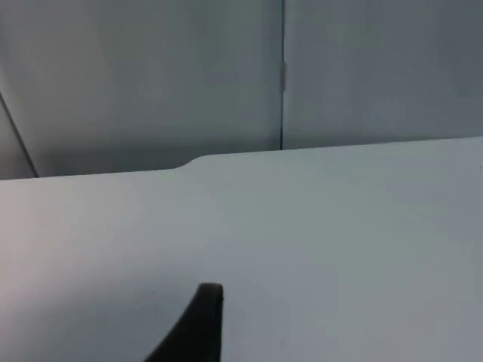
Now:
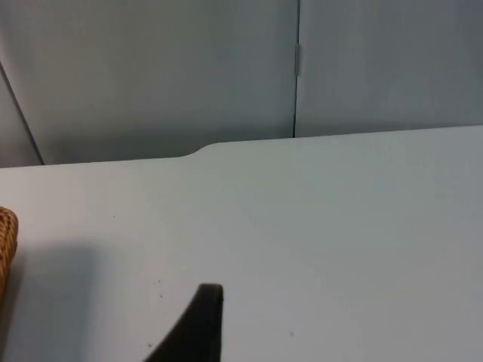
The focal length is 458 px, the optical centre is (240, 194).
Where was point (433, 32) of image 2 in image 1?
[413, 50]
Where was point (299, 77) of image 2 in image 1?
[285, 92]
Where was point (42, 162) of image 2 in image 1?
[35, 173]
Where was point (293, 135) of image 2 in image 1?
[281, 146]
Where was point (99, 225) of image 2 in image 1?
[92, 237]
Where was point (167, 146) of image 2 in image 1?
[158, 158]
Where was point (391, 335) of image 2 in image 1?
[371, 343]
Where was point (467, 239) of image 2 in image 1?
[445, 249]
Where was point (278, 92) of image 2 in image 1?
[266, 106]
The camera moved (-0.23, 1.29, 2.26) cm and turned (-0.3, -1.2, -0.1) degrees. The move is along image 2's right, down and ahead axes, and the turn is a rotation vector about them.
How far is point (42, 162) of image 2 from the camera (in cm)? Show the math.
In image 1: (35, 173)
Lens distortion: small
Without the rotation = (35, 173) rotated by (0.3, 1.2, 0.1) degrees = (46, 170)
Shift in y = 170 - 162 = 8 px, too small to triangulate
Estimated depth ≈ 77.3 cm
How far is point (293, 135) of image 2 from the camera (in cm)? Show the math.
In image 1: (281, 146)
Lens distortion: small
Without the rotation = (281, 146) rotated by (0.3, 1.2, 0.1) degrees = (291, 144)
Shift in y = 144 - 135 = 9 px, too small to triangulate
Estimated depth ≈ 73.9 cm
